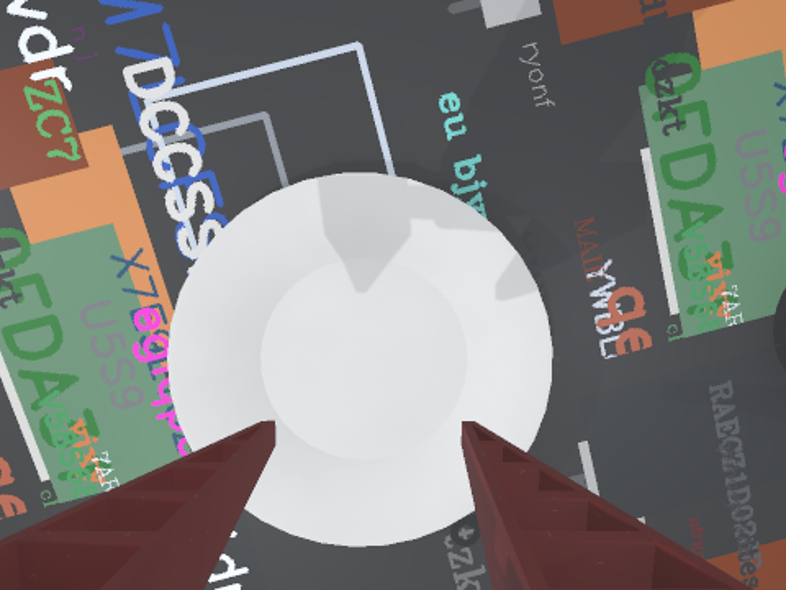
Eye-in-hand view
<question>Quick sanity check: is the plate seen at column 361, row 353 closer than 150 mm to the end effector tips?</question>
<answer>yes</answer>
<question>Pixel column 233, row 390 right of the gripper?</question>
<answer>no</answer>
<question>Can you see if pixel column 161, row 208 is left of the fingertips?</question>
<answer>yes</answer>
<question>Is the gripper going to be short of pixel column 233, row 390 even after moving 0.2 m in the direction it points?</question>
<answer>no</answer>
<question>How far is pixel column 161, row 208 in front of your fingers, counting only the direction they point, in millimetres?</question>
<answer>around 96 mm</answer>
